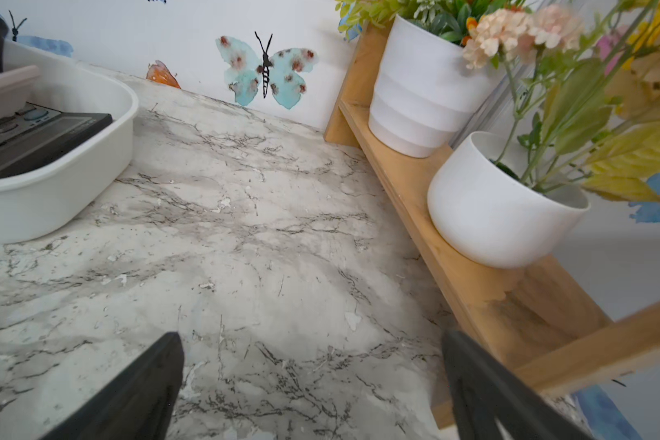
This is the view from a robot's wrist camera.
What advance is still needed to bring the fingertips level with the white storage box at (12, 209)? Something like 87 millimetres.
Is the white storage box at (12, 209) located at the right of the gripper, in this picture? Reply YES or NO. NO
